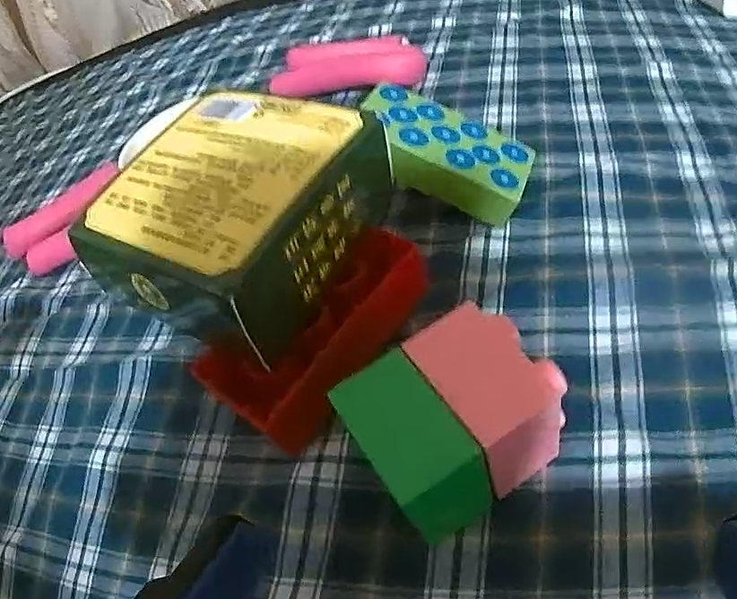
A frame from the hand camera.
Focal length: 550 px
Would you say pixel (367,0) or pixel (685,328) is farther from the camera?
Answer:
pixel (367,0)
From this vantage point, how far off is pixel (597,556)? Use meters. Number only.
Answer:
0.106
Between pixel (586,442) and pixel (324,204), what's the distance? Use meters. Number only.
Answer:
0.086
